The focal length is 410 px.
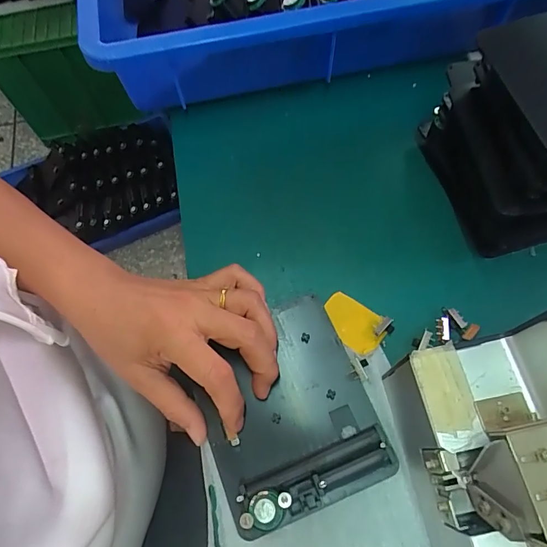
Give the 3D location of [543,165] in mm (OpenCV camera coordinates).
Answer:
(153, -61, 235)

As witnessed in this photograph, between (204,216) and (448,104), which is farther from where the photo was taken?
(204,216)

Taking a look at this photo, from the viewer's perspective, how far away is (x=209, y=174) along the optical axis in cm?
52.3

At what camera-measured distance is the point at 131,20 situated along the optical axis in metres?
0.456

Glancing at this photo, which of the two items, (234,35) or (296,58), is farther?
(296,58)

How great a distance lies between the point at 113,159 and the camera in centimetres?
119.2

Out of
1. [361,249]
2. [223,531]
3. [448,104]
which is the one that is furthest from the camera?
[361,249]

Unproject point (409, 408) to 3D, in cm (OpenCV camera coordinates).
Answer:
(9.0, 8.9, 27.4)

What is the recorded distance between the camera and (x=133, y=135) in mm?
1242

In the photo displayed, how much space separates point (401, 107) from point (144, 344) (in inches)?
13.22

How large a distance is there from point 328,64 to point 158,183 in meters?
0.861

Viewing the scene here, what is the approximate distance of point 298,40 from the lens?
1.081 feet

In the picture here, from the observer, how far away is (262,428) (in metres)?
0.288

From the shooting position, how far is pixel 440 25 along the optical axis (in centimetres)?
35.0

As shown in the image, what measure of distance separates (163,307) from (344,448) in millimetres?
147

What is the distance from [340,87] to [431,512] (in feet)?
1.203

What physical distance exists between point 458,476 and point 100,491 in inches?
9.20

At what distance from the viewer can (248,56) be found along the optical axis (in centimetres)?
33.7

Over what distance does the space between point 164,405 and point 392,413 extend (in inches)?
6.02

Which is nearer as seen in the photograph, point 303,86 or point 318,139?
point 303,86

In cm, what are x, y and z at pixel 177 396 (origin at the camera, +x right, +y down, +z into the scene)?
(-6.4, 8.2, 27.7)

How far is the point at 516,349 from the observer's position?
21.9 cm

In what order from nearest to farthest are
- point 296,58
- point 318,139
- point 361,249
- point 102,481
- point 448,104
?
point 102,481
point 448,104
point 296,58
point 318,139
point 361,249
